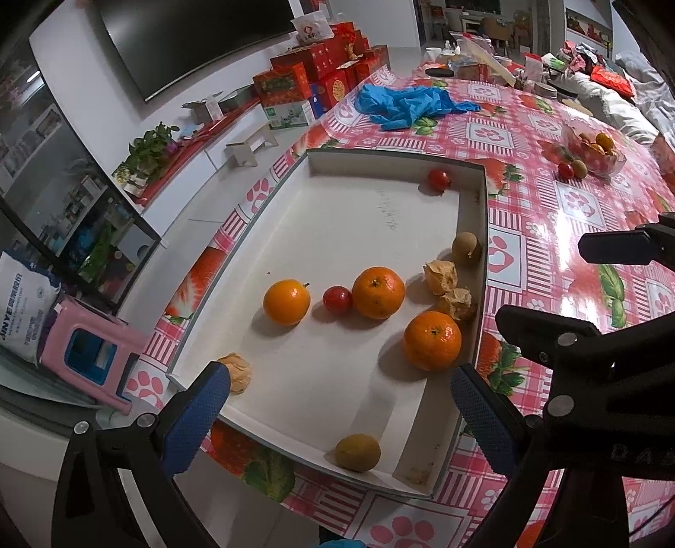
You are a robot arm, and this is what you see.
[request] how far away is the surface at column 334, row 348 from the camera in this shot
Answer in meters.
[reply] ~0.193 meters
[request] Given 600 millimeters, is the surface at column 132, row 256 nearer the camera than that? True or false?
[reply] False
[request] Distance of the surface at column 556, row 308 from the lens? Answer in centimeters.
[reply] ~16.7 centimeters
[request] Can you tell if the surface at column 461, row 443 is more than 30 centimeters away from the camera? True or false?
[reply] False
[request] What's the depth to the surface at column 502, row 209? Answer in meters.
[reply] ~0.237 meters
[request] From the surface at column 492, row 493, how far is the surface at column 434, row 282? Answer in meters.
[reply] ~0.162 meters
